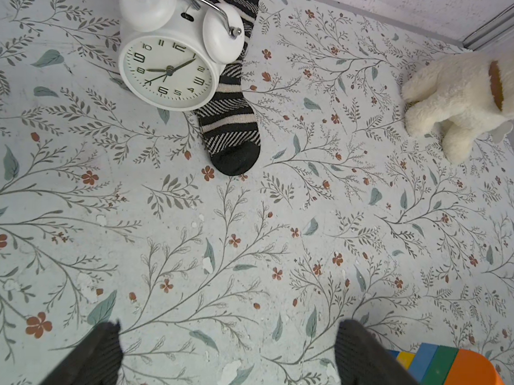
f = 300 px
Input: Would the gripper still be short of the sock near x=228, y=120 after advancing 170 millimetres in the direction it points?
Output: yep
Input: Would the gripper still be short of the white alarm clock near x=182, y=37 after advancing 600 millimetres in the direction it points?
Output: nope
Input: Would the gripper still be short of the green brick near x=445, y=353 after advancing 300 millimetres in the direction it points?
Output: nope
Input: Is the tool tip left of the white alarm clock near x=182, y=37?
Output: nope
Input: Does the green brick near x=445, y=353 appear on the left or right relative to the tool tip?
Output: For the green brick near x=445, y=353, it's right.
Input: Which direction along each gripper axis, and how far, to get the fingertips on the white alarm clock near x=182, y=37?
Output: Move 47 millimetres to the left, 61 millimetres up and 228 millimetres forward.
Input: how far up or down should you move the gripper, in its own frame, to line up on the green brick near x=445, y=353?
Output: In gripper coordinates, the vertical correction needed to align with the green brick near x=445, y=353 is 212 millimetres down.
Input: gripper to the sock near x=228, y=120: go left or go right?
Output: The sock near x=228, y=120? left.
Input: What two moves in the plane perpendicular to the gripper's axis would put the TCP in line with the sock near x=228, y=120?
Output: To center the sock near x=228, y=120 on the tool axis, the gripper moves 10 millimetres to the left and 36 millimetres down.
